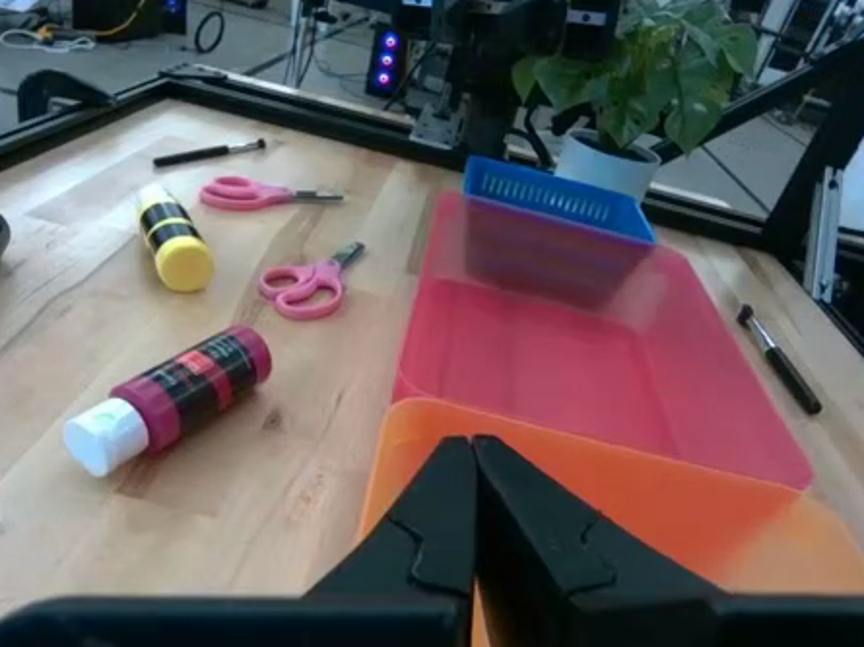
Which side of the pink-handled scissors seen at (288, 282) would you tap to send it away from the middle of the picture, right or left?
right

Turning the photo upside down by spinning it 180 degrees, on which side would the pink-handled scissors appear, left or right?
right

